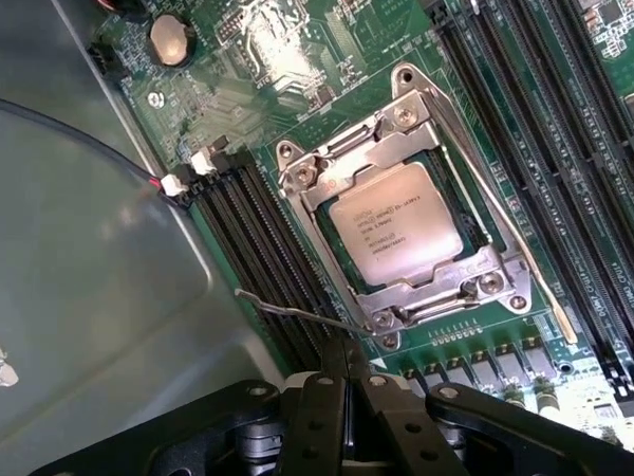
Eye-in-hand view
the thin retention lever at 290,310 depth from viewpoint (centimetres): 19.8
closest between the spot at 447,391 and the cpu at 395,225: spot at 447,391
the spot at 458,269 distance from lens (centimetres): 15.8
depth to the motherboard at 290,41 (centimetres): 16.4
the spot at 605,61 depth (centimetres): 12.9
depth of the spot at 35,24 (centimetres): 17.6
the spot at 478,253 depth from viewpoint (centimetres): 15.4
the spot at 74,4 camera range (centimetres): 19.6
